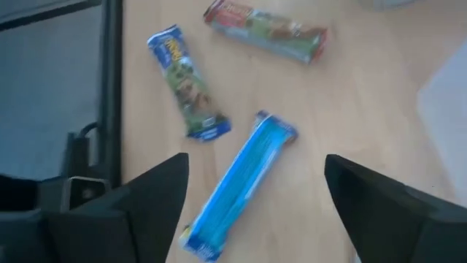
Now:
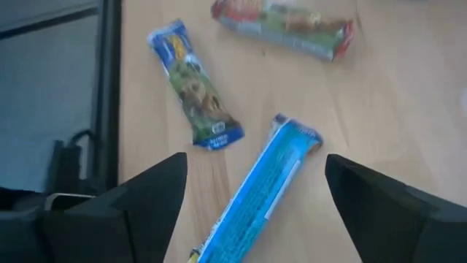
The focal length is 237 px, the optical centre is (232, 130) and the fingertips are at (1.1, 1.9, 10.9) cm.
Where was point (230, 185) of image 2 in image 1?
[217, 171]
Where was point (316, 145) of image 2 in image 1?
[291, 137]
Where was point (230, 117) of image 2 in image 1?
[218, 113]
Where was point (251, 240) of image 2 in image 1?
[234, 216]
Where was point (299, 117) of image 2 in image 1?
[279, 113]
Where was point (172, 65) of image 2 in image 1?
[169, 66]
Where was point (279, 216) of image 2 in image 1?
[258, 196]
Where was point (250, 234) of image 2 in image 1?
[233, 211]
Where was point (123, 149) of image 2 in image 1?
[126, 139]
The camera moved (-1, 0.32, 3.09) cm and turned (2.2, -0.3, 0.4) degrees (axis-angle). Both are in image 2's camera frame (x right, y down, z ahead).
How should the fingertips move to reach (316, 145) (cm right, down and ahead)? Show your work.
Same point in image 1: (291, 137)
Lens distortion: small
With the camera's turn undone = (291, 137) rotated by (-2.2, 0.3, -0.4) degrees = (293, 146)
Shift in x = 293 - 316 = -23 px
Pixels from centre = 293 - 232 = 61 px
Depth = (focal length * move right - pixels from centre * move ahead) / shift = (237 * (-1) - 61 * 3.09) / (-23) = (-237 - 188.49) / (-23) = -425.49 / (-23) = 18.5 cm
Right of the camera = (x - centre x) * depth / focal length = (316 - 232) * 18.5 / 237 = 6.6 cm
Down from the camera = (y - centre y) * depth / focal length = (145 - 130) * 18.5 / 237 = 1.2 cm
From the fingertips = (right, down, depth) - fingertips = (6.6, 1.2, 18.5) - (1.1, 1.9, 10.9) = (5.5, -0.7, 7.6) cm
If I closed now, would that point be between the fingertips? no
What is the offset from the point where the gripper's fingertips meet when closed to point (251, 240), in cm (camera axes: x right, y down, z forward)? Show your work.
Same point in image 1: (234, 216)
Lens distortion: small
With the camera's turn undone = (234, 216) rotated by (-2.2, 0.3, -0.4) degrees = (236, 226)
Shift in x = 236 - 251 = -15 px
Pixels from centre = 236 - 232 = 4 px
Depth = (focal length * move right - pixels from centre * move ahead) / shift = (237 * (-1) - 4 * 3.09) / (-15) = (-237 - 12.36) / (-15) = -249.36 / (-15) = 16.6 cm
Right of the camera = (x - centre x) * depth / focal length = (251 - 232) * 16.6 / 237 = 1.3 cm
Down from the camera = (y - centre y) * depth / focal length = (240 - 130) * 16.6 / 237 = 7.7 cm
From the fingertips = (right, down, depth) - fingertips = (1.3, 7.7, 16.6) - (1.1, 1.9, 10.9) = (0.2, 5.8, 5.7) cm
If I closed now, would that point be between the fingertips? no
